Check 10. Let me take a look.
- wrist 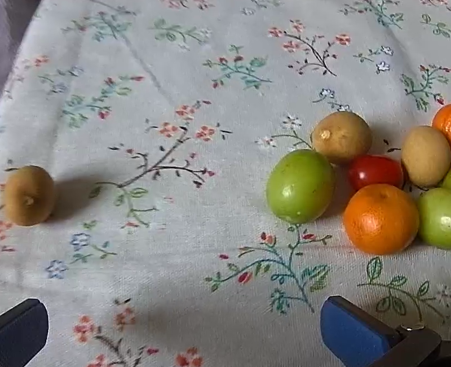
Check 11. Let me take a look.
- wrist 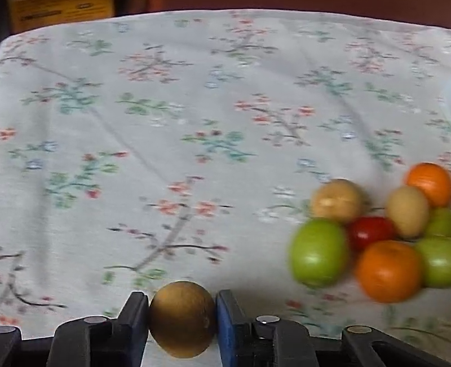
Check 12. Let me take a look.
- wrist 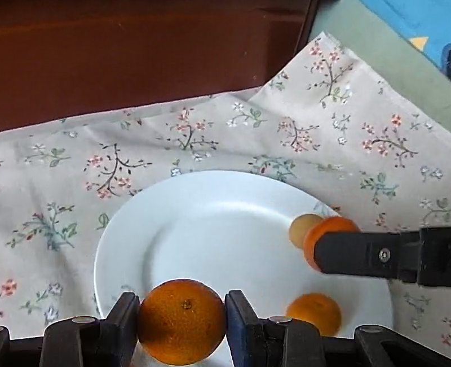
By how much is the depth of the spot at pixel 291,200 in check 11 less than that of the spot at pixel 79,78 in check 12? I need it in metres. 0.10 m
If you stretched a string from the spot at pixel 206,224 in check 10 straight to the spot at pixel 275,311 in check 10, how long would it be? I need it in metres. about 0.05 m
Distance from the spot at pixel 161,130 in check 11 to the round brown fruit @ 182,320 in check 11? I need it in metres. about 0.16 m
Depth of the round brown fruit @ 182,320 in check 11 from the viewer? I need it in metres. about 0.13 m
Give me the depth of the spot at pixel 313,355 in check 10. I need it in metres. about 0.16 m
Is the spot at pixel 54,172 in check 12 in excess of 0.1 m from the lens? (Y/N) Y
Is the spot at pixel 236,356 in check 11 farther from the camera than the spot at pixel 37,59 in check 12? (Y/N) N
